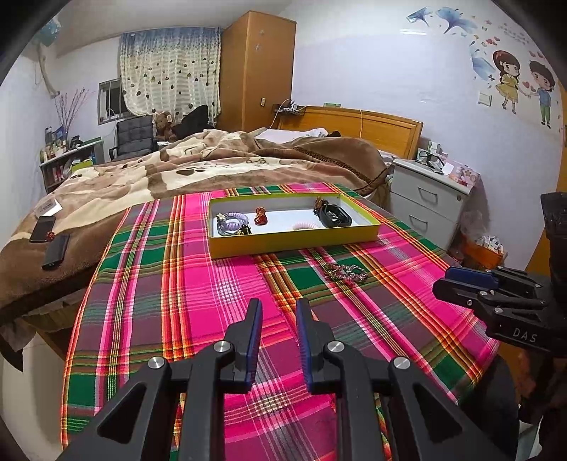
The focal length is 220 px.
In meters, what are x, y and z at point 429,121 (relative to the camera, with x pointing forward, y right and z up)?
(0.966, 0.941, 0.803)

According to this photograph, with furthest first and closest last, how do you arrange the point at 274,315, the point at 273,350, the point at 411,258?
1. the point at 411,258
2. the point at 274,315
3. the point at 273,350

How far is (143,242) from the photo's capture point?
0.311m

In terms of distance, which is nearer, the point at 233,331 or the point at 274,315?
the point at 233,331

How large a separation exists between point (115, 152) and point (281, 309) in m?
2.626

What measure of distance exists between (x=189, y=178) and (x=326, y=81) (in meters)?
1.615

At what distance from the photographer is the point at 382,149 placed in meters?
1.242

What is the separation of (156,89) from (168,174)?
2.021 m

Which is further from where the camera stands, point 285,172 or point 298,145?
point 298,145

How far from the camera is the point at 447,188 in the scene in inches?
28.11

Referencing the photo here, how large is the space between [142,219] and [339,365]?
0.443 meters

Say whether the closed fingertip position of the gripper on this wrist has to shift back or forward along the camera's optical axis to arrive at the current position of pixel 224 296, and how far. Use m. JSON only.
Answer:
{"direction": "forward", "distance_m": 0.106}

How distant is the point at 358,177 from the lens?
3.039 feet

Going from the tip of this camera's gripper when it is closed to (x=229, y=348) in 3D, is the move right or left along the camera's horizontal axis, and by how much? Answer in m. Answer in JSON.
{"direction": "left", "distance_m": 0.018}

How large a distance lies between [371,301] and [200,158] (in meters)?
1.141

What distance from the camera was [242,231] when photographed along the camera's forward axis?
332 mm

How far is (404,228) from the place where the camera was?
415mm

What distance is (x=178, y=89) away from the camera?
73.28 inches

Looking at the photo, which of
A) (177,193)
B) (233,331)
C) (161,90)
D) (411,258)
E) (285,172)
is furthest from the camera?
(161,90)

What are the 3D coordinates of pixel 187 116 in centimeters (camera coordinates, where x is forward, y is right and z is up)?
(208.4, -112.0, 156.7)

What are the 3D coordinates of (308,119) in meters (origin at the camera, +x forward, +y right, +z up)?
(1.732, 0.254, 1.176)

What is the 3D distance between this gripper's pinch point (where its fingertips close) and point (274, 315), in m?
0.096

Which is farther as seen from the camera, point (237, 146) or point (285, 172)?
point (237, 146)

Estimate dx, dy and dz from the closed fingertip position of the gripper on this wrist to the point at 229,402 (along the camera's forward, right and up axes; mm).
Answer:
(6, -40, -87)

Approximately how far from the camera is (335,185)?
2.007 feet

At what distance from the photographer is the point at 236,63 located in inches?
63.56

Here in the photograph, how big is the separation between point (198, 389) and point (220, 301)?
184 mm
